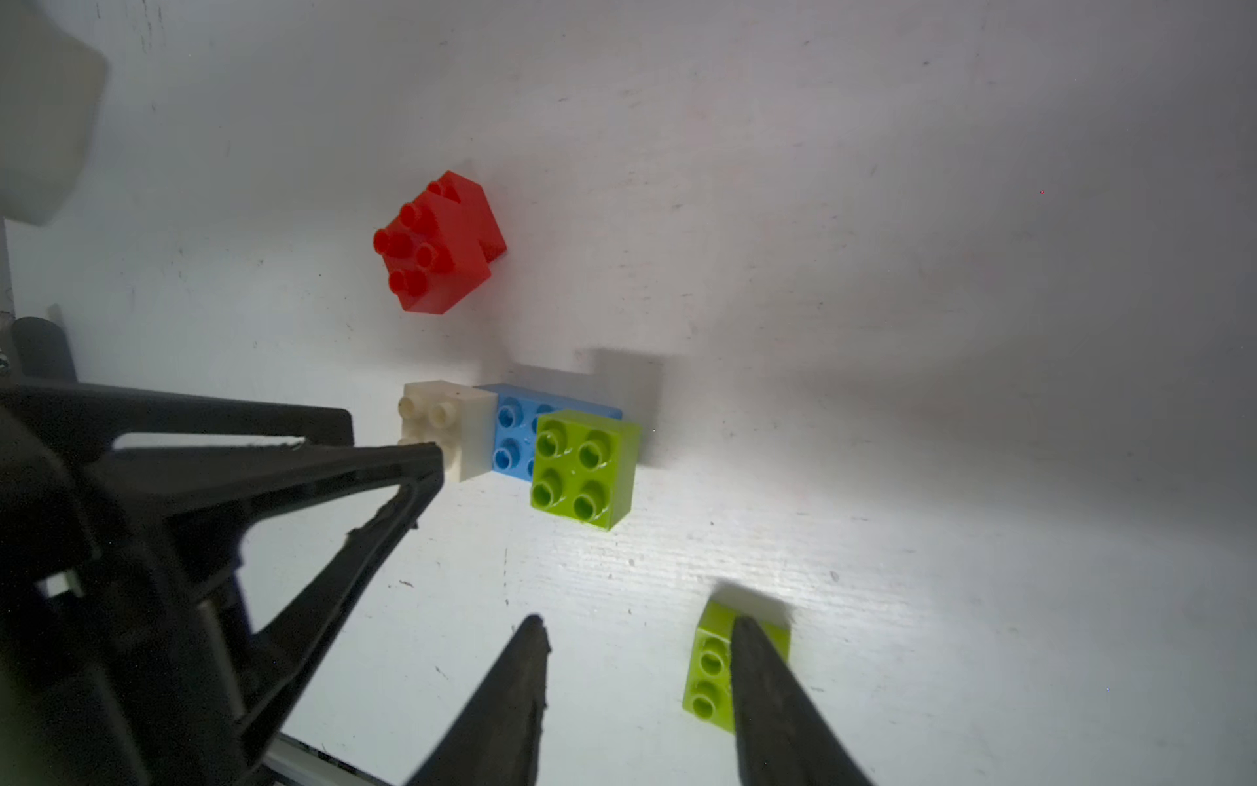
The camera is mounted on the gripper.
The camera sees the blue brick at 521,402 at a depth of 17.3 cm.
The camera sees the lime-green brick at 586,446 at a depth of 14.5 cm.
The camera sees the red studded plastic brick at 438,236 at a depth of 16.2 cm.
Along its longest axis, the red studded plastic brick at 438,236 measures 5.1 cm.
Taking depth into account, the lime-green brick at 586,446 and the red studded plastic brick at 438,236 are 9.1 cm apart.
